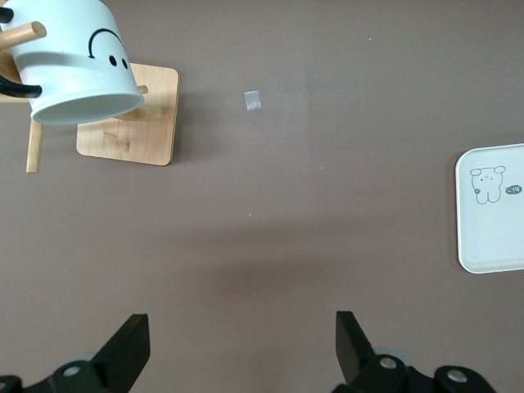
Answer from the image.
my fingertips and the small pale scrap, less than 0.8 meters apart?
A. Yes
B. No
A
